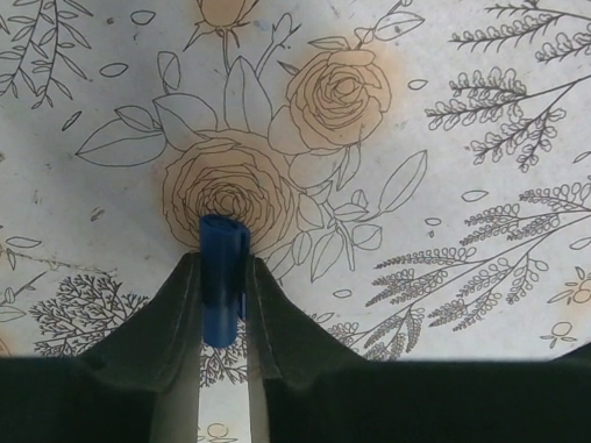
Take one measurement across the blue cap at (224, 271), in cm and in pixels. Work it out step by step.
Physical size ~ 4.0 cm
Endpoints: (224, 216), (224, 347)
Size in pixels = 347 - 216 = 131 px
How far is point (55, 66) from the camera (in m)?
0.13
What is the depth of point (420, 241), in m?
0.15
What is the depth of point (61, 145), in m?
0.14
